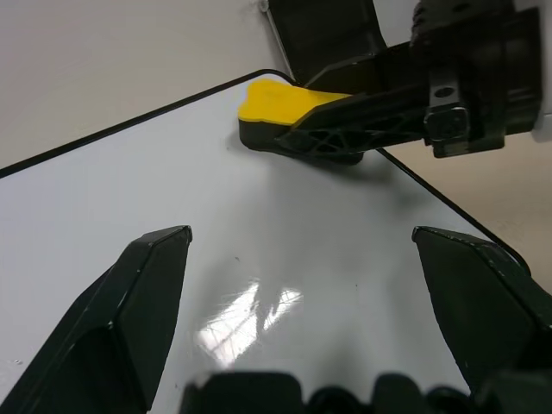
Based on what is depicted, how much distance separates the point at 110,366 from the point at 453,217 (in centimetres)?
17.0

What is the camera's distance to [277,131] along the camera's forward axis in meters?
0.172

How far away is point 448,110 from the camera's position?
118 millimetres

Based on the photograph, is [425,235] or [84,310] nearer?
[84,310]

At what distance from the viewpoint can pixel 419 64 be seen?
0.135 m

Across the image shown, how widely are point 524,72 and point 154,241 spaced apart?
133mm

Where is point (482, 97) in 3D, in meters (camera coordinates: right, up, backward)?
(0.077, 0.041, -0.127)

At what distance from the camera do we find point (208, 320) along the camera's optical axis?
12.6 centimetres

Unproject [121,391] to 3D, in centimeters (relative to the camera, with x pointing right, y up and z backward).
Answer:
(-3.0, -3.6, -6.6)

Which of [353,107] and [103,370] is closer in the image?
[103,370]

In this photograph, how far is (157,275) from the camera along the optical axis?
76 mm

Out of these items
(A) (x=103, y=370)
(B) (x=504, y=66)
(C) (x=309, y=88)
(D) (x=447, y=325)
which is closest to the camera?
(A) (x=103, y=370)

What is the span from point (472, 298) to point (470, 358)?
1.3 centimetres

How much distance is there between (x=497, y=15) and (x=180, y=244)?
12.6 centimetres

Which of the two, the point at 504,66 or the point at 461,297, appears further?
the point at 504,66

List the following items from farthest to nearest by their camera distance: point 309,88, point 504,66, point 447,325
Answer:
point 309,88 > point 504,66 > point 447,325

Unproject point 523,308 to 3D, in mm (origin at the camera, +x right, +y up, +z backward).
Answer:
(45, -19, -62)

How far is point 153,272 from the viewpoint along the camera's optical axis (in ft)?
0.243

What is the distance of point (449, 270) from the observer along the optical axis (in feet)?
0.284

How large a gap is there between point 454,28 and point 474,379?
0.111 m

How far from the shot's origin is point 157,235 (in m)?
0.089

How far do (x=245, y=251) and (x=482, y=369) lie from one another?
97mm

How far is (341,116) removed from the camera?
0.484 ft
